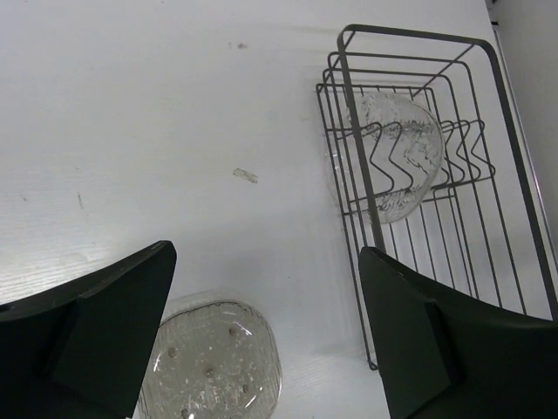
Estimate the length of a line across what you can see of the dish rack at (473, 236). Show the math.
Actual size ≈ 24.2 cm
Edge pixels: (338, 201), (525, 165)
Apparent size = √((525 - 338)² + (201 - 165)²) = 190 px
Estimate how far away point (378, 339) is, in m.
0.122
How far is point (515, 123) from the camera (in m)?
0.632
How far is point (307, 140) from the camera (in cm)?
44.5
